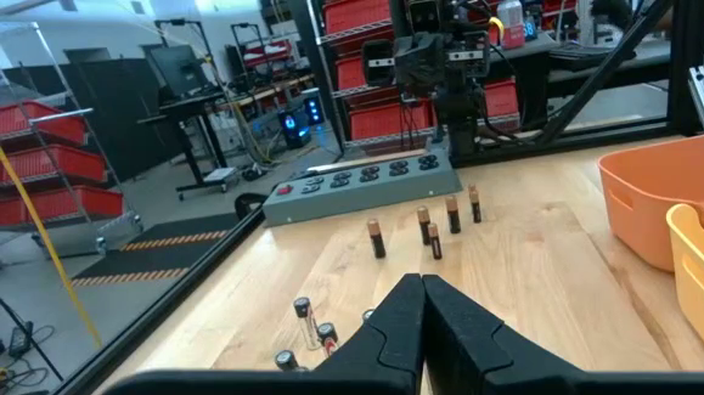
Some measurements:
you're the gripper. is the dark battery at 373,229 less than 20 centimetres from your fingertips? No
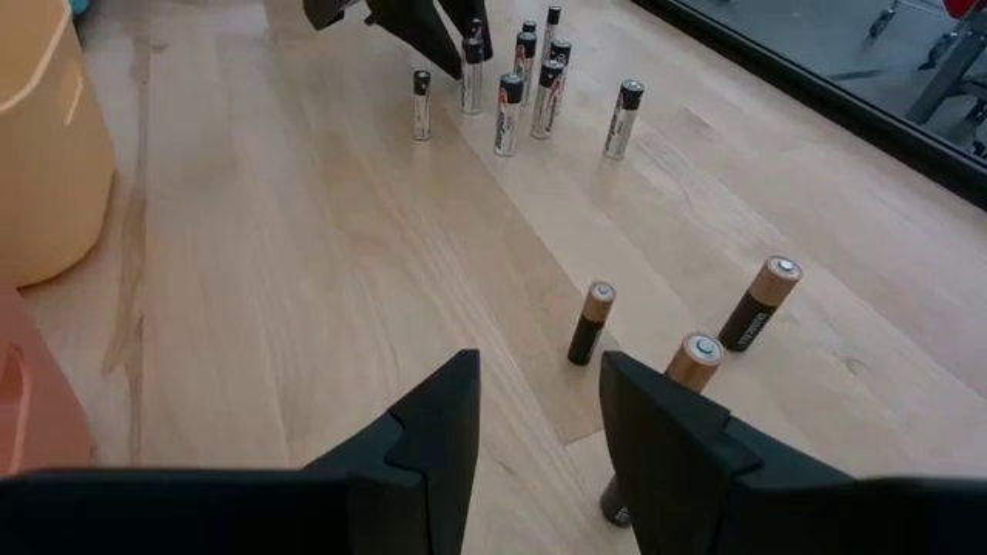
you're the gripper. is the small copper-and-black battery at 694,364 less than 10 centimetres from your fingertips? Yes
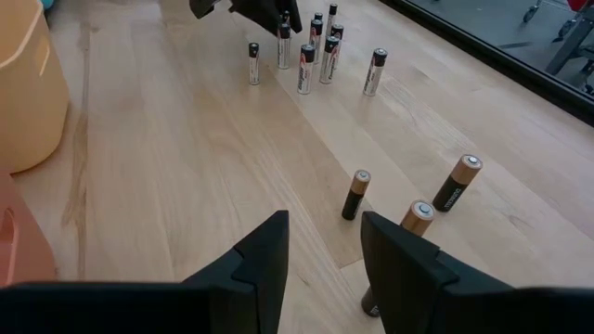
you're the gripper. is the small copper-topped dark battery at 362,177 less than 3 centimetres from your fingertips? No
